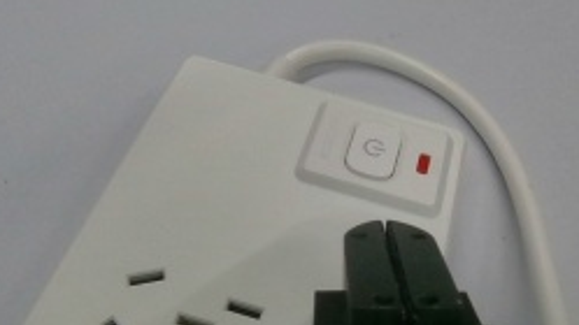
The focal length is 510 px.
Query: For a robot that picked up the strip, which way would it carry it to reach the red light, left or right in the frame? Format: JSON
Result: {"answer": "right"}
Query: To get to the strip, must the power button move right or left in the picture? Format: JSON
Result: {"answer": "left"}
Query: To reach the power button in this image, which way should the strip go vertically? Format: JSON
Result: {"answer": "up"}
